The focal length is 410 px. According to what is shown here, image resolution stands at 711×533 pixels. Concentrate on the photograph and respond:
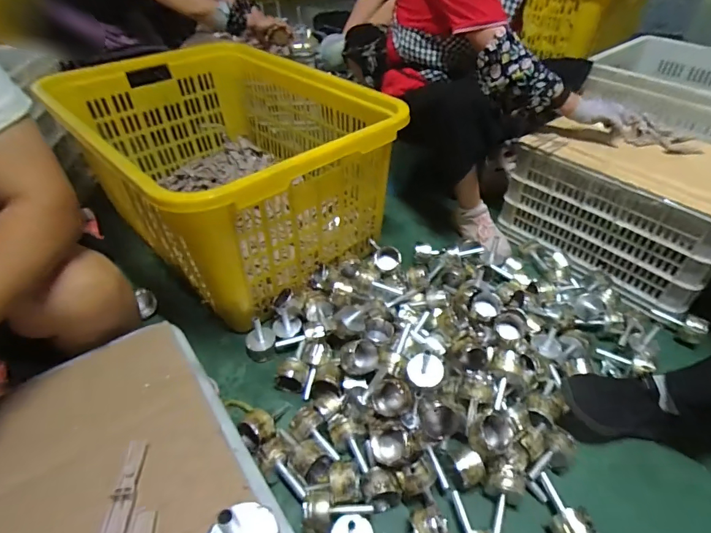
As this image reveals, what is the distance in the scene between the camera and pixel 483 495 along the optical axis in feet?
2.277

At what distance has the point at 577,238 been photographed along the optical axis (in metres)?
1.055

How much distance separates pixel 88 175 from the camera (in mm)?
1370

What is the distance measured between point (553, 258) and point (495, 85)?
18.52 inches

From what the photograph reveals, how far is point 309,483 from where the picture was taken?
0.702 meters

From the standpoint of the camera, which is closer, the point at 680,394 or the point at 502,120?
the point at 680,394

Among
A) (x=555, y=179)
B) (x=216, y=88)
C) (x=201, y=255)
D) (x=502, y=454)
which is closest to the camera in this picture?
(x=502, y=454)

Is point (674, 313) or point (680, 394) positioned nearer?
point (680, 394)

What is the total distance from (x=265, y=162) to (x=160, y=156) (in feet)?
1.064

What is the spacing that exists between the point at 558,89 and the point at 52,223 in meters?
1.027

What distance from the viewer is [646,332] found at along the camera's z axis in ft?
2.917

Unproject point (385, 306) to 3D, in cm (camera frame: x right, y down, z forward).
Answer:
(6.3, 8.2, 86.0)

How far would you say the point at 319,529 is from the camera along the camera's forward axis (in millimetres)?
652

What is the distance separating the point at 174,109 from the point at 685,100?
1471 mm

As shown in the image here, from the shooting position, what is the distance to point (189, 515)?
41.7 centimetres

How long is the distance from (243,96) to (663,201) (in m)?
1.258

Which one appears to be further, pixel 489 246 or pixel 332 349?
pixel 489 246

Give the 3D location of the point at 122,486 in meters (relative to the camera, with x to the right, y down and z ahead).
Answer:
(-0.232, 0.221, 0.428)

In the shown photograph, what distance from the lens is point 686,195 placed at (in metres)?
0.862

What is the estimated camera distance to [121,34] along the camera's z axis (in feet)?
4.787

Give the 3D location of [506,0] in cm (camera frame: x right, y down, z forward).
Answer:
(38.6, -67.8, 103.7)

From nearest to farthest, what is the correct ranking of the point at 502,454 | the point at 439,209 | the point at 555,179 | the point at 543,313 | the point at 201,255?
the point at 502,454
the point at 201,255
the point at 543,313
the point at 555,179
the point at 439,209

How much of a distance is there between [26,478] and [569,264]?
1.136m
